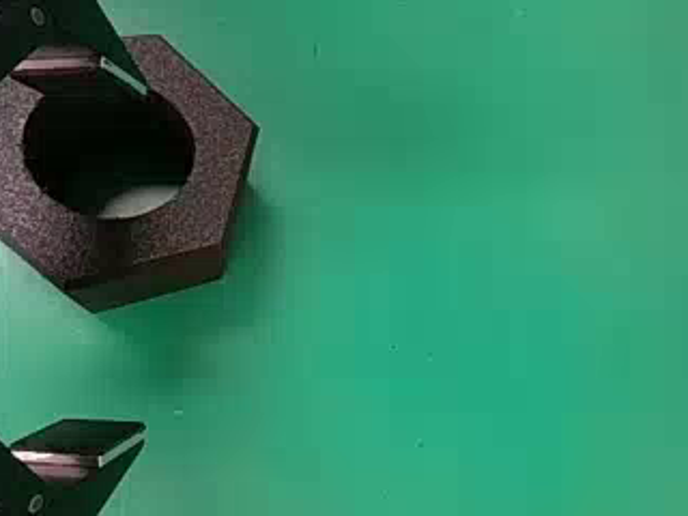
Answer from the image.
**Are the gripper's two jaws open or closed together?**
The gripper's jaws are open, with a gap between them.

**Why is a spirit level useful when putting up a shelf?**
It shows whether the shelf is horizontal, so that it can be fixed straight.

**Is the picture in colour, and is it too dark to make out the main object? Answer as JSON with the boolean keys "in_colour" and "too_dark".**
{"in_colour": true, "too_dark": false}

**Range to the nut at 203,162?**
That's 17.3 cm.

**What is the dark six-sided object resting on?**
A green surface

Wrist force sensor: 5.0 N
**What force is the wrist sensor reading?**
The wrist sensor is reading a force of 5.0 N.

